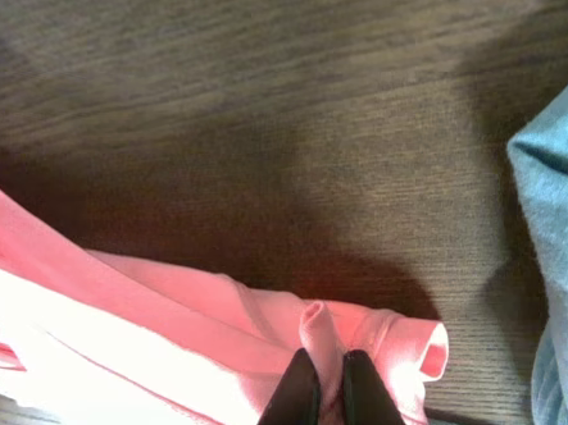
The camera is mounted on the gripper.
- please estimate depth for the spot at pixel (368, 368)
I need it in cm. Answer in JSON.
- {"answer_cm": 7.9}
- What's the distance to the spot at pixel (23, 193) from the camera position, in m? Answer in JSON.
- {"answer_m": 0.221}
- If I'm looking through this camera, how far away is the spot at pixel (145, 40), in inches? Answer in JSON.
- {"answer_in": 6.5}
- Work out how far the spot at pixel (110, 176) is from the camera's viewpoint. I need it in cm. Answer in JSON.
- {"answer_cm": 19.3}
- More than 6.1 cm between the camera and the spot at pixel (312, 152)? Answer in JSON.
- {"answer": true}
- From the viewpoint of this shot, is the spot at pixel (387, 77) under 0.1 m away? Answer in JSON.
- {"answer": false}
